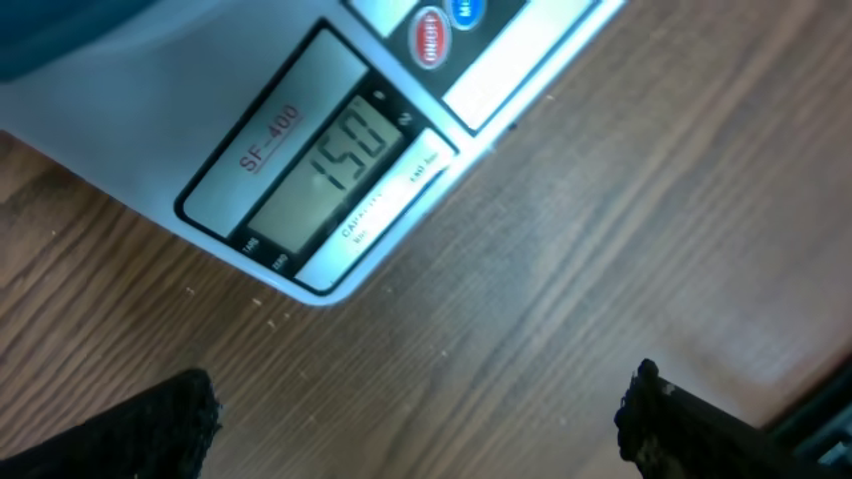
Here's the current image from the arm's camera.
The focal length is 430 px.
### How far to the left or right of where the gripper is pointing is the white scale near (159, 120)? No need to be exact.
Left 7 cm

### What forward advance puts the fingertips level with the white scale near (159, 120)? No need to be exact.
4 cm

